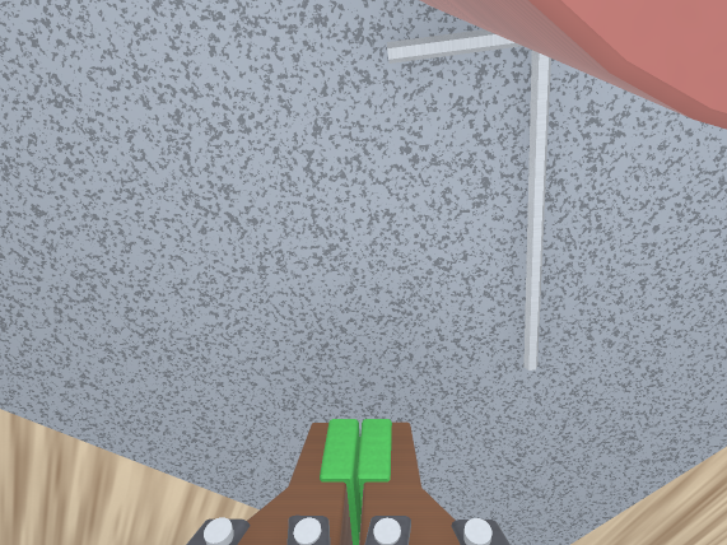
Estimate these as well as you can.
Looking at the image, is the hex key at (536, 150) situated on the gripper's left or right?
right
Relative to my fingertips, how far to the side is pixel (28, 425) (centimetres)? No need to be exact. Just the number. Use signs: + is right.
-10
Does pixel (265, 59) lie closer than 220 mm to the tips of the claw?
yep
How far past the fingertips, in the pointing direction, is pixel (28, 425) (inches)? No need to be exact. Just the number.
1
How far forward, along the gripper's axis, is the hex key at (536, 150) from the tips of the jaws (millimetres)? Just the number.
21
